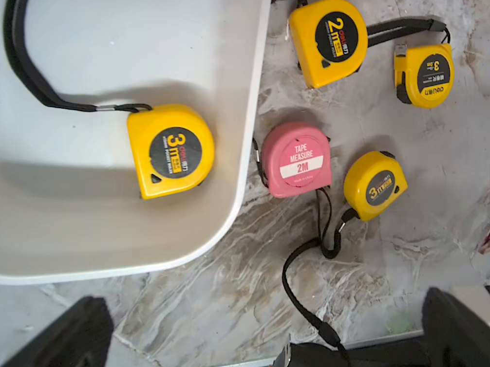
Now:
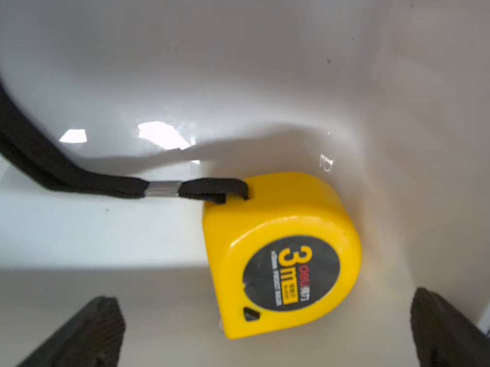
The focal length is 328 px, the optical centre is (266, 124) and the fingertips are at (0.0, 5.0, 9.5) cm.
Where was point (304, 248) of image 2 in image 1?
[180, 135]
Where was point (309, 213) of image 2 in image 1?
[181, 114]
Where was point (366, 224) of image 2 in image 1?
[218, 131]
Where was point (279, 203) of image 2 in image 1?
[166, 110]
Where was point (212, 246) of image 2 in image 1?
[132, 135]
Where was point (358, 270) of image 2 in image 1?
[214, 153]
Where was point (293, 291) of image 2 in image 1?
[178, 164]
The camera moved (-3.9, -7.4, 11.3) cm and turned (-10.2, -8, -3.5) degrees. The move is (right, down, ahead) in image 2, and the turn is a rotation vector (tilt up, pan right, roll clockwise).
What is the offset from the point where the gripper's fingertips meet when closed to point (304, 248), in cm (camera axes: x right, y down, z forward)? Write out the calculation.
Same point in image 1: (180, 135)
Lens distortion: small
Without the rotation = (180, 135) rotated by (10.2, 8, 3.5) degrees = (228, 73)
Disparity in y = 73 - 248 = -175 px
Pixels from centre = 73 - 124 = -51 px
Depth = (focal length * move down - pixels from centre * move ahead) / disparity = (328 * (-7.4) - (-51) * 11.3) / (-175) = (-2427.2 - (-576.3)) / (-175) = -1850.9 / (-175) = 10.6 cm
Right of the camera: about 1.2 cm
Down from the camera: about 3.7 cm
Offset = (right, down, depth) - fingertips = (1.2, 3.7, 10.6) - (0.0, 5.0, 9.5) = (1.2, -1.3, 1.1) cm
Would closing now pinch that exact spot? no
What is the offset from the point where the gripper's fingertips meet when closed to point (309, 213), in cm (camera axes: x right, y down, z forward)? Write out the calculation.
Same point in image 1: (181, 114)
Lens distortion: small
Without the rotation = (181, 114) rotated by (10.2, 8, 3.5) degrees = (230, 52)
Disparity in y = 52 - 213 = -161 px
Pixels from centre = 52 - 124 = -72 px
Depth = (focal length * move down - pixels from centre * move ahead) / disparity = (328 * (-7.4) - (-72) * 11.3) / (-161) = (-2427.2 - (-813.6)) / (-161) = -1613.6 / (-161) = 10.0 cm
Right of the camera = (x - centre x) * depth / focal length = (309 - 266) * 10.0 / 328 = 1.3 cm
Down from the camera = (y - centre y) * depth / focal length = (213 - 124) * 10.0 / 328 = 2.7 cm
Offset = (right, down, depth) - fingertips = (1.3, 2.7, 10.0) - (0.0, 5.0, 9.5) = (1.3, -2.3, 0.5) cm
Would closing now pinch that exact spot? no
